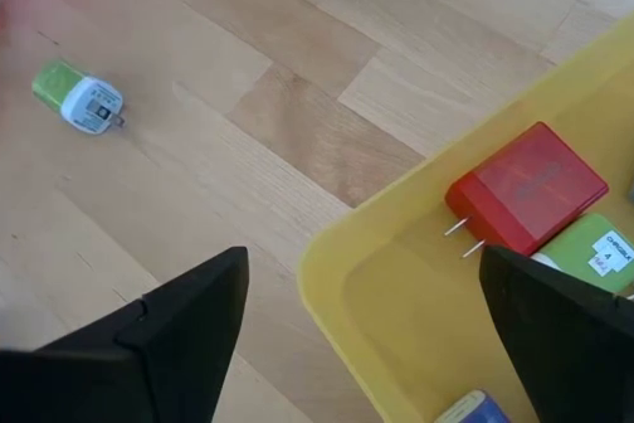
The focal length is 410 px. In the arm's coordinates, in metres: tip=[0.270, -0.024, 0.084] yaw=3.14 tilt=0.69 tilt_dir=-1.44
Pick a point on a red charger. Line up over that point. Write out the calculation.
Red charger: at (522, 195)
Going straight down, the gripper lands at: (377, 296)
Error right in the image ≈ 0.067 m
Error up in the image ≈ 0.042 m
Image right, in the arm's axes = (cos(yaw), sin(yaw)) = (cos(3.14), sin(3.14)) = (-1.000, 0.002)
Image up, in the arm's axes = (-sin(yaw), cos(yaw)) = (-0.002, -1.000)
Move = error right × image right + error up × image up = 0.067 × (-1.000, 0.002) + 0.042 × (-0.002, -1.000) = (-0.067, -0.042) m
Target = tip + move = (0.270, -0.024) + (-0.067, -0.042) = (0.203, -0.066) m
Length of the move = √((-0.067)² + (-0.042)²) = 0.079 m
Lined up before moving (within 0.02 m)? 0.079 ≥ 0.02, so no
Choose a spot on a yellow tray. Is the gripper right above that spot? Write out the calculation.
Yellow tray: at (390, 290)
Going straight down, the gripper lands at: (377, 296)
Error right in the image ≈ 0.006 m
Error up in the image ≈ 0.004 m
Image right, in the arm's axes = (cos(yaw), sin(yaw)) = (cos(3.14), sin(3.14)) = (-1.000, 0.002)
Image up, in the arm's axes = (-sin(yaw), cos(yaw)) = (-0.002, -1.000)
Move = error right × image right + error up × image up = 0.006 × (-1.000, 0.002) + 0.004 × (-0.002, -1.000) = (-0.006, -0.004) m
Target = tip + move = (0.270, -0.024) + (-0.006, -0.004) = (0.264, -0.028) m
Length of the move = √((-0.006)² + (-0.004)²) = 0.007 m
Lined up (within 0.02 m)? 0.007 < 0.02, so yes
